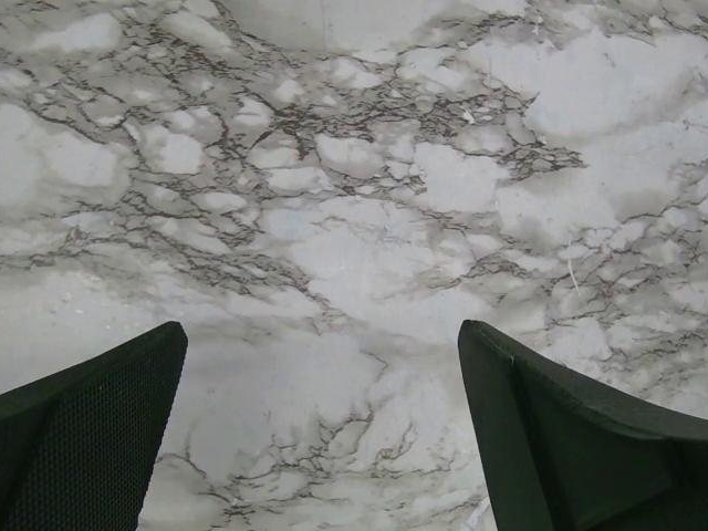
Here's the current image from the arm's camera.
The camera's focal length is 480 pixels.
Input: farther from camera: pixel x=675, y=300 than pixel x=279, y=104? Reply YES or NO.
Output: YES
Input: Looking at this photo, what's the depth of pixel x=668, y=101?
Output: About 35.5 centimetres
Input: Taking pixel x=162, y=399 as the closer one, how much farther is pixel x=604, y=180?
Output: About 19.8 centimetres
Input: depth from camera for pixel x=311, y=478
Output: About 24.3 centimetres
